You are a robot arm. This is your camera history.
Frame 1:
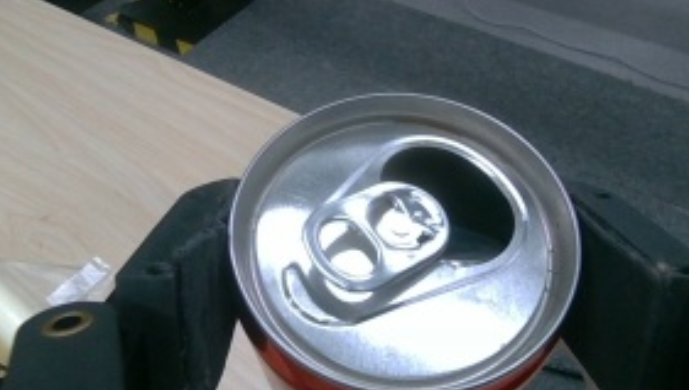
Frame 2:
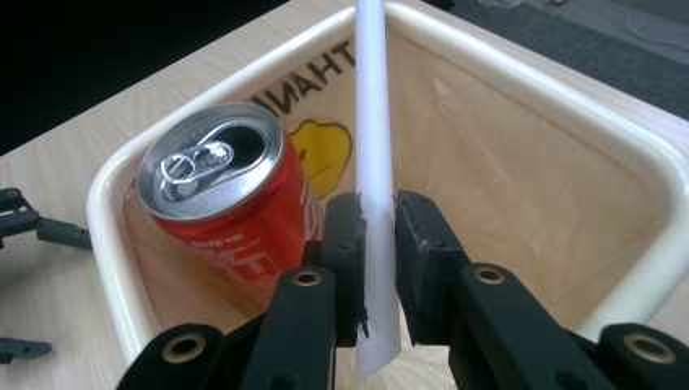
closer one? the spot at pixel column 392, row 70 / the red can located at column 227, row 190 the red can located at column 227, row 190
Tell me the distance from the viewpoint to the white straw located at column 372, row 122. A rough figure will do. 11 cm
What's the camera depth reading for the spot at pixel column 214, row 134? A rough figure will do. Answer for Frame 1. 37 cm
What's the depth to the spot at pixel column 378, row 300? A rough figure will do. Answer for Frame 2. 9 cm
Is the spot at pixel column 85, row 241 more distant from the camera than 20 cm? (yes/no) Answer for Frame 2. yes
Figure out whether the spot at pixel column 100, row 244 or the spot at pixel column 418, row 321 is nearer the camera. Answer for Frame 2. the spot at pixel column 418, row 321
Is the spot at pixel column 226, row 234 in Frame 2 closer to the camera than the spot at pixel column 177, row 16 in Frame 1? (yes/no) yes
